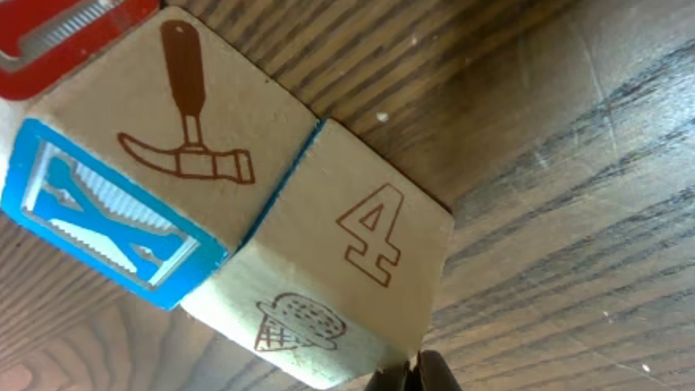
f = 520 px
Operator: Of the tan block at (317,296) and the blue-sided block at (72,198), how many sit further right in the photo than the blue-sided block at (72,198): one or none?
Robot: one
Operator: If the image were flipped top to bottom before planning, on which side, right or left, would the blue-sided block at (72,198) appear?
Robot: left
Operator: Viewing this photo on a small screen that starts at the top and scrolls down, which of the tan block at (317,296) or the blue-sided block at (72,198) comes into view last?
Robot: the tan block
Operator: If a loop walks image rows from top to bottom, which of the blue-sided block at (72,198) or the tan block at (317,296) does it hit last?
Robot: the tan block
